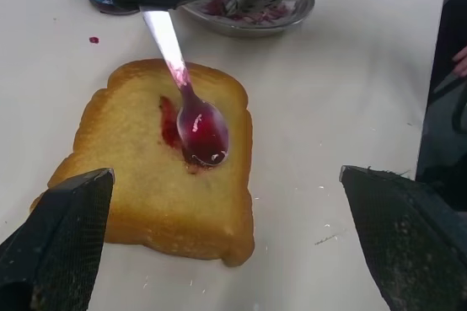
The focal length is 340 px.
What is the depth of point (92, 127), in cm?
20.1
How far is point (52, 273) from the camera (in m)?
0.061
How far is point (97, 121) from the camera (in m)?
0.204
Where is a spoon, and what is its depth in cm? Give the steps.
Location: (202, 128)
Opposite edges: (163, 11), (214, 165)
Size in pixels = sqrt((214 - 163)^2 + (165 - 11)^2) = 162 px
Real size: about 9.2 cm
Depth = focal length * real size / size in pixels = 340 * 9.2 / 162 = 19.3 cm
